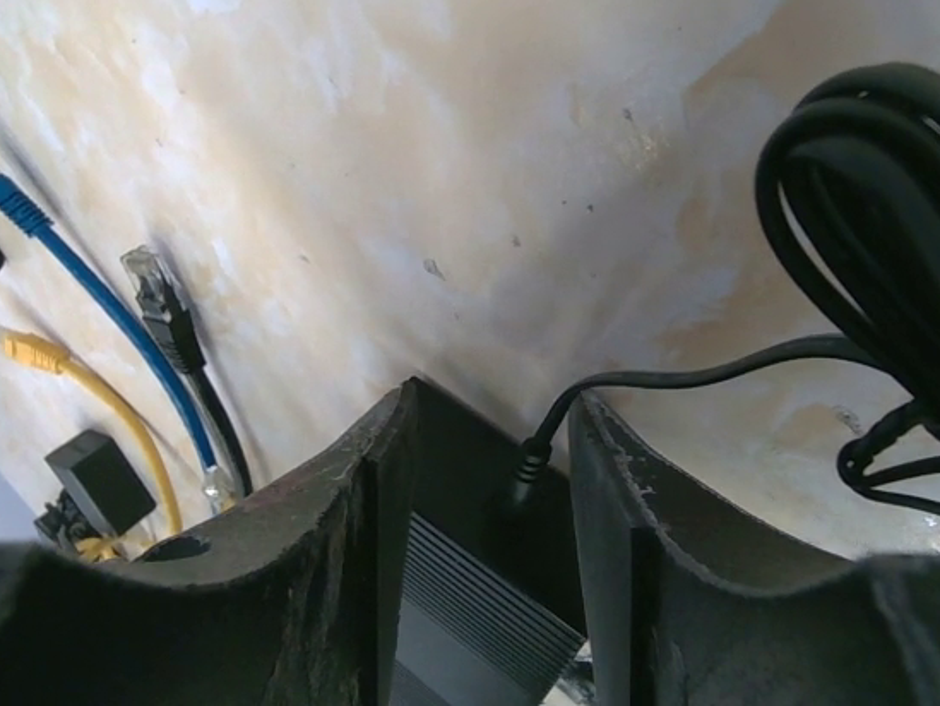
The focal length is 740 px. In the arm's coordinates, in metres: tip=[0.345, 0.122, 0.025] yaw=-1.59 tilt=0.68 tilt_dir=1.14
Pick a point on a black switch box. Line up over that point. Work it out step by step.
Black switch box: pixel (91, 466)
Spot straight below the gripper: (524, 373)
Error right in the image ≈ -0.256 m
Error up in the image ≈ -0.185 m
Image right, in the arm's axes = (cos(yaw), sin(yaw)) = (cos(-1.59), sin(-1.59)) = (-0.019, -1.000)
Image up, in the arm's axes = (-sin(yaw), cos(yaw)) = (1.000, -0.019)
Move = error right × image right + error up × image up = -0.256 × (-0.019, -1.000) + (-0.185) × (1.000, -0.019) = (-0.180, 0.260) m
Goal = tip + move = (0.345, 0.122) + (-0.180, 0.260) = (0.165, 0.382) m
Length of the move = √((-0.180)² + 0.260²) = 0.316 m
Lined up already (within 0.02 m)? 0.316 ≥ 0.02, so no
